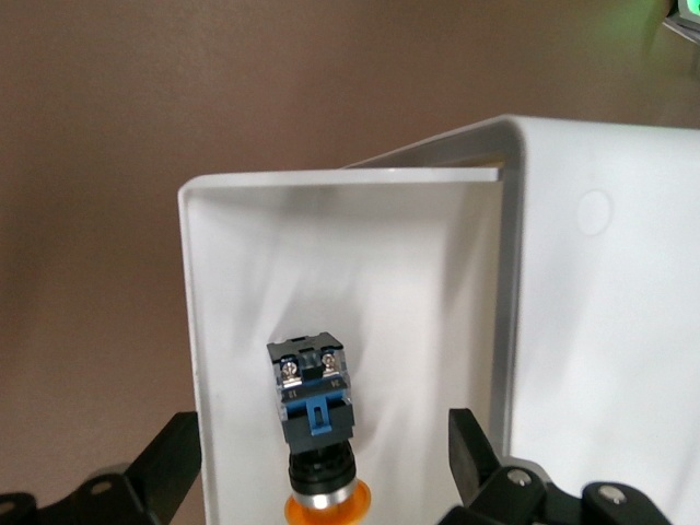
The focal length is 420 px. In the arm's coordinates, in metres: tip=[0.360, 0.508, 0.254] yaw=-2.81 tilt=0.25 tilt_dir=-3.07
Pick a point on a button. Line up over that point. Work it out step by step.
Button: at (318, 420)
Going straight down, the gripper lands at: (321, 410)
Gap right in the image ≈ -0.001 m
Gap up in the image ≈ -0.005 m
Image right, in the arm's axes = (cos(yaw), sin(yaw)) = (cos(-2.81), sin(-2.81)) = (-0.946, -0.326)
Image up, in the arm's axes = (-sin(yaw), cos(yaw)) = (0.326, -0.946)
Move = gap right × image right + gap up × image up = -0.001 × (-0.946, -0.326) + (-0.005) × (0.326, -0.946) = (-0.001, 0.005) m
Goal = tip + move = (0.360, 0.508) + (-0.001, 0.005) = (0.359, 0.513) m
Distance to move = √((-0.001)² + 0.005²) = 0.005 m
Lined up before moving (within 0.02 m)? 0.005 < 0.02, so yes
